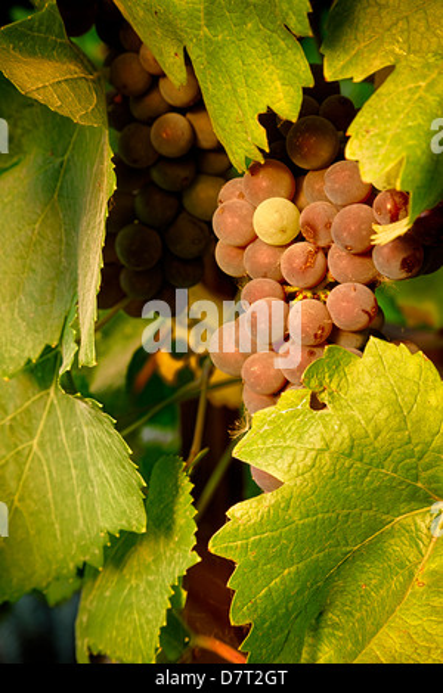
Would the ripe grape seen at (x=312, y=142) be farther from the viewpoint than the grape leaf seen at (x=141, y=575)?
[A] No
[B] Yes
[A] No
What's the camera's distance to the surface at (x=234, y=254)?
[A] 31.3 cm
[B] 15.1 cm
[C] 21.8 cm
[A] 31.3 cm
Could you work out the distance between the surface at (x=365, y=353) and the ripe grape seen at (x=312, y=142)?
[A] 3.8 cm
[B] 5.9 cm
[B] 5.9 cm
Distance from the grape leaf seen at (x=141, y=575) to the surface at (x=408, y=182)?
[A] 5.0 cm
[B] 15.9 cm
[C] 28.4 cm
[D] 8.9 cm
[B] 15.9 cm
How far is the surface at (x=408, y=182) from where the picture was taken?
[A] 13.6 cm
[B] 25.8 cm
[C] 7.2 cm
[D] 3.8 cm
[B] 25.8 cm
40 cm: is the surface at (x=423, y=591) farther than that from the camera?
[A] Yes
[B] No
[B] No
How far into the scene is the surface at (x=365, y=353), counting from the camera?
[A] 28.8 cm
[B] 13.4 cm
[A] 28.8 cm
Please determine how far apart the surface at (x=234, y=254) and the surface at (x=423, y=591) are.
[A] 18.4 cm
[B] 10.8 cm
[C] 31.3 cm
[B] 10.8 cm
